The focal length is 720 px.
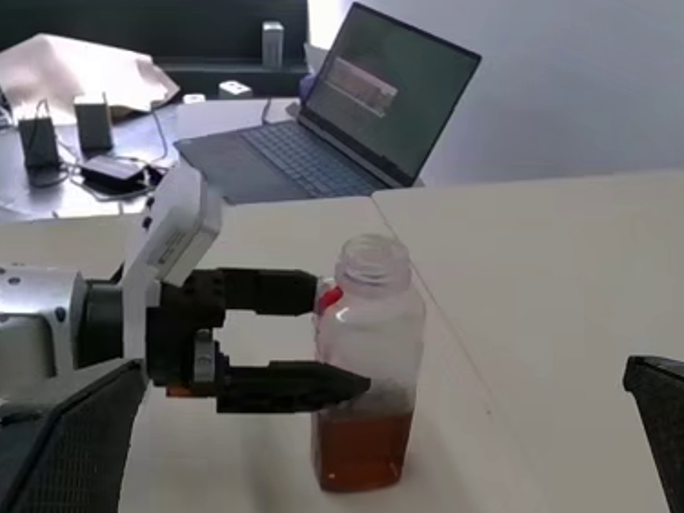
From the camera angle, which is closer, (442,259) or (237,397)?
(237,397)

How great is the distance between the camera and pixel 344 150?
40.50 inches

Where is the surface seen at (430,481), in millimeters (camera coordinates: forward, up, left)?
(416, -132, -52)

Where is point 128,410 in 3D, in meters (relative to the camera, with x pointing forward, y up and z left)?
(0.093, -0.020, 0.028)

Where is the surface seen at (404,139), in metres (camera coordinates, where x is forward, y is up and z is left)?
(0.993, 0.157, -0.084)

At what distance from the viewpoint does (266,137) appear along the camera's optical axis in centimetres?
104.9

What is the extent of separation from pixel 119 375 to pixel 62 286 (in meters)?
0.251

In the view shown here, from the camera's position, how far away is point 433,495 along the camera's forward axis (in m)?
0.407

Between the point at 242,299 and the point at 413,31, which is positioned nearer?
the point at 242,299

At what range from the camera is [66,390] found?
0.081 meters

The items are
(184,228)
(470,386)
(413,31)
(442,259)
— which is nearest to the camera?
(184,228)

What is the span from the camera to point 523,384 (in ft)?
1.611

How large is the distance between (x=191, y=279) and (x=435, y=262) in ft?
1.031

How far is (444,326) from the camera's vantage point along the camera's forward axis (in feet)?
1.775

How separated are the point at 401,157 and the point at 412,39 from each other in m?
0.159

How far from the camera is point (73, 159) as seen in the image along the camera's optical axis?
5.734 feet

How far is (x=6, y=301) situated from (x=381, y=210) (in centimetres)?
43.3

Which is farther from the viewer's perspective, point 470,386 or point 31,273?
point 470,386

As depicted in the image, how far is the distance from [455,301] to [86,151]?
1425mm

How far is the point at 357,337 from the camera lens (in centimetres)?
34.4

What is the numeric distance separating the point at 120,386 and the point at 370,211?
1.991 ft

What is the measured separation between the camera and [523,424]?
1.504 ft

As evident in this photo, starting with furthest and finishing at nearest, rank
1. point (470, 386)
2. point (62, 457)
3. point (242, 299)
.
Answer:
point (470, 386)
point (242, 299)
point (62, 457)
